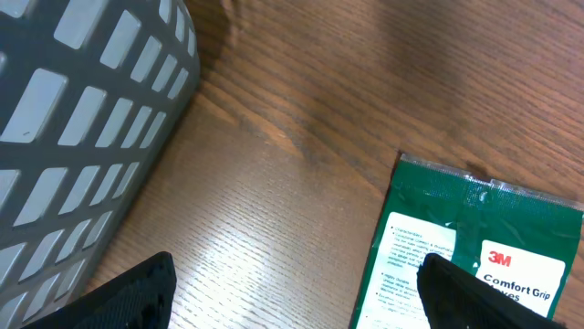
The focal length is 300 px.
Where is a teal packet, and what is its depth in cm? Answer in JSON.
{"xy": [502, 228], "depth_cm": 21.5}
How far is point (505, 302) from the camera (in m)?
0.064
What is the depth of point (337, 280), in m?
0.232
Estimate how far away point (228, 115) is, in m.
0.239
